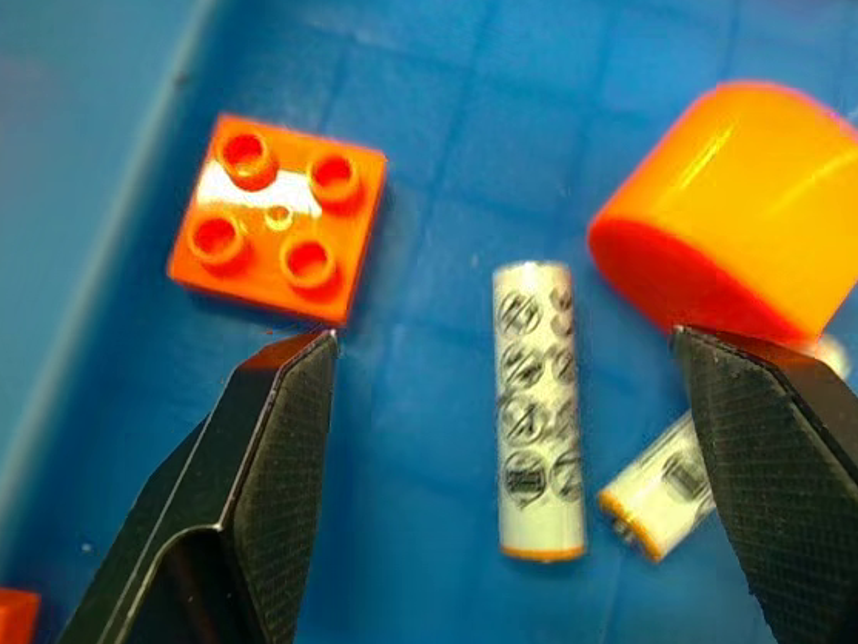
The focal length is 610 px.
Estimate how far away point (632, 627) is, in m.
0.102
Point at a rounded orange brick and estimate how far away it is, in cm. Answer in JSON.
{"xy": [754, 210], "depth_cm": 8.7}
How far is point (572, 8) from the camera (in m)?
0.129
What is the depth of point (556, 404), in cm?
10.0
